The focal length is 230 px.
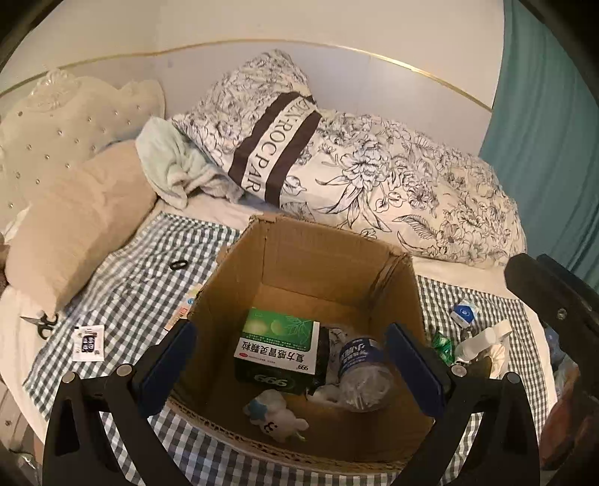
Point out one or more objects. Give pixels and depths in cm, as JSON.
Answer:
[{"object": "cardboard box", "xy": [322, 258], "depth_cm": 34.1}]

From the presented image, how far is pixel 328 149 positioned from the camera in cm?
47.4

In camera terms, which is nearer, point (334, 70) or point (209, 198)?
point (209, 198)

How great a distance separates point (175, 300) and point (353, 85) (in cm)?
118.2

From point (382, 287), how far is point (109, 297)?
1.532 ft

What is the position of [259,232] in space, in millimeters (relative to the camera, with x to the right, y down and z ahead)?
(-43, -33, 320)

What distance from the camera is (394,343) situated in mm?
99

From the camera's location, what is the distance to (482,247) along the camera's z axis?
1.636 feet

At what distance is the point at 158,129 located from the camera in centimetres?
51.4

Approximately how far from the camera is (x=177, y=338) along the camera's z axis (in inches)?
3.41

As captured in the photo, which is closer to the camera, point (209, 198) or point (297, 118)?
point (297, 118)

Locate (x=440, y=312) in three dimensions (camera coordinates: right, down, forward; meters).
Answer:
(0.320, 0.120, 0.408)

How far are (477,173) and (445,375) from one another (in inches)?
35.22

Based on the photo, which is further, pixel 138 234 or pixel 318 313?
pixel 138 234

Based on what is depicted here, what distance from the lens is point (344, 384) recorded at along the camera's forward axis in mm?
229

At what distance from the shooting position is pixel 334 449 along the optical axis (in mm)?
211

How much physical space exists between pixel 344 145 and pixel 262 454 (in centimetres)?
56.6

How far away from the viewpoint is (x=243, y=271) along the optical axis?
11.91 inches
